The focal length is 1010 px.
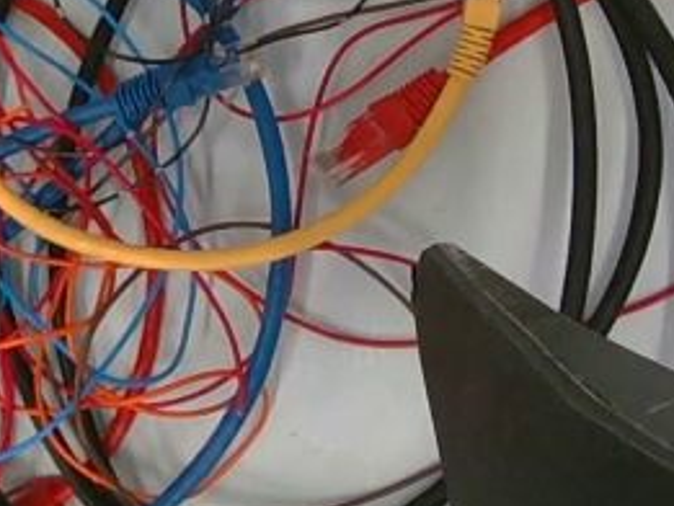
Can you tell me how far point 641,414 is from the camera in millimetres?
89

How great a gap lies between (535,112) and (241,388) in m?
0.112

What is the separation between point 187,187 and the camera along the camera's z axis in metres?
0.305

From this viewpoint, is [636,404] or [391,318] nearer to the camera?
[636,404]

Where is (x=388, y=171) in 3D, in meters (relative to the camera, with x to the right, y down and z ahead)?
(0.013, -0.022, 0.276)

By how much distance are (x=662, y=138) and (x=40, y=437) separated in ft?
0.656

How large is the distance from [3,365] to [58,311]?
0.023 m

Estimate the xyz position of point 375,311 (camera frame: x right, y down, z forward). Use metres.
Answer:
(0.010, 0.016, 0.301)

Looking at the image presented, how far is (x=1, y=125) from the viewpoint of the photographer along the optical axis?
0.935 ft

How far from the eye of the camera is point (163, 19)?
302 mm

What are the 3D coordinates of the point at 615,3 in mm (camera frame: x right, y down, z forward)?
(69, -63, 258)

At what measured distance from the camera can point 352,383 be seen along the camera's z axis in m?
0.304

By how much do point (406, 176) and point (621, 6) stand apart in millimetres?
69

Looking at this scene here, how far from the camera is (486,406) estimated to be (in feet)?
0.387

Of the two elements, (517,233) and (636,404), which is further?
(517,233)

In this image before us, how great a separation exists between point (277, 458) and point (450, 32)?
0.136m

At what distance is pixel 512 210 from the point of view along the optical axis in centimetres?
29.1

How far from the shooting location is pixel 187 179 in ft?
1.001

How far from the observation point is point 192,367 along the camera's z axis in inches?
12.24

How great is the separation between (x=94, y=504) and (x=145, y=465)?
0.020m
